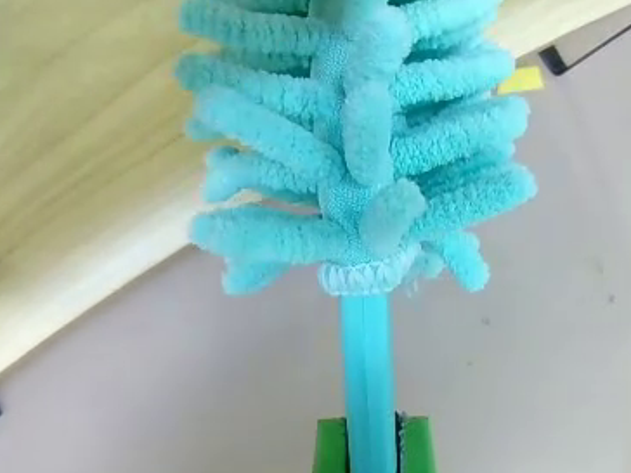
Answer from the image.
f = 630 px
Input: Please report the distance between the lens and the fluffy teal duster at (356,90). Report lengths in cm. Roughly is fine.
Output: 10
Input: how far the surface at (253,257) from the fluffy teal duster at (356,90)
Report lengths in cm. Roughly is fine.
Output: 3
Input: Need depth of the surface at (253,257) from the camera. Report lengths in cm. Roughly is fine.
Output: 11
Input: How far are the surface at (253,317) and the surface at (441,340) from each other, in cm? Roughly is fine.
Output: 11
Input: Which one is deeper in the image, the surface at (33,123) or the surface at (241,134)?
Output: surface at (33,123)
